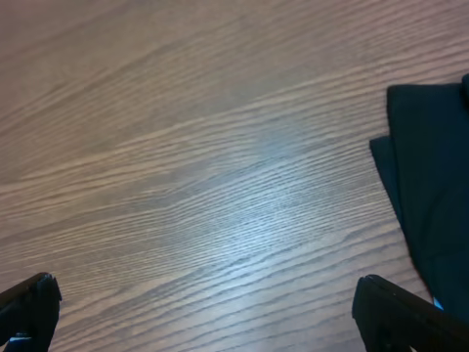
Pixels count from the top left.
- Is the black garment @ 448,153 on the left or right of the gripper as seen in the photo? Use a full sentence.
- Compared with the jaws, the black garment @ 448,153 is off to the right.
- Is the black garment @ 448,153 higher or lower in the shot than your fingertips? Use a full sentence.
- In the shot, the black garment @ 448,153 appears higher than the fingertips.
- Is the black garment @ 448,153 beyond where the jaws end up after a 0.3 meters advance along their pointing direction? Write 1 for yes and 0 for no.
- 0
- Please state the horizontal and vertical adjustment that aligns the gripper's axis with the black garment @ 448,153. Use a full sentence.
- The alignment correction needed for the black garment @ 448,153 in the gripper frame is 0.219 meters right and 0.029 meters down.
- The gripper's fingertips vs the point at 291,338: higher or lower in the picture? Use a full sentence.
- In the picture, the gripper's fingertips appear higher than the point at 291,338.
